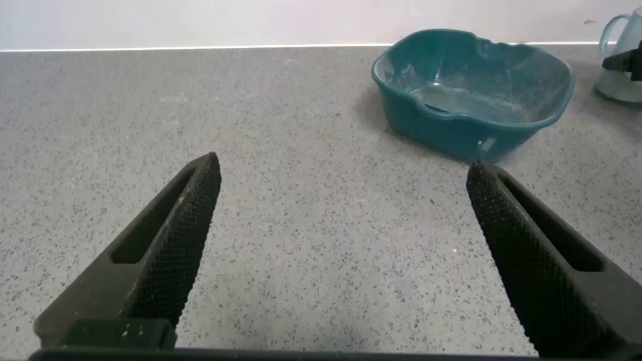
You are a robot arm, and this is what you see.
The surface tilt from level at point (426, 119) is 68 degrees.
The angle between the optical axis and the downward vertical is 44 degrees.
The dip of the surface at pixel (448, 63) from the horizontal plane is 71 degrees.
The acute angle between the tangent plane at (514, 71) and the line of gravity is 15 degrees.
